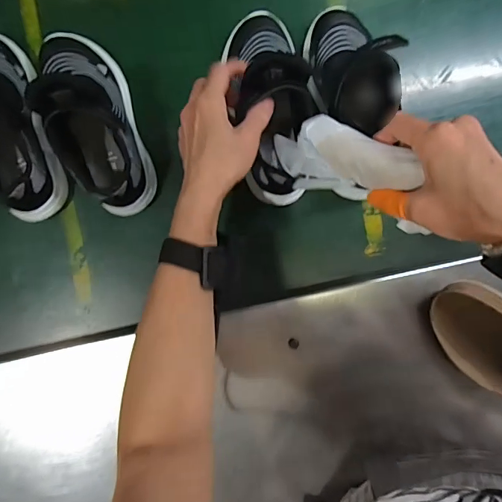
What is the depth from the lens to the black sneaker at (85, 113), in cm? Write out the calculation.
Opposite edges: (49, 34), (141, 212)
Actual span across the line of sight ~ 20.7 cm
Apparent span = sqrt((141 - 49)**2 + (212 - 34)**2) = 200 px
Focal length ~ 420 px
Distance = focal length * actual span / apparent span = 420 * 20.7 / 200 = 43.5 cm
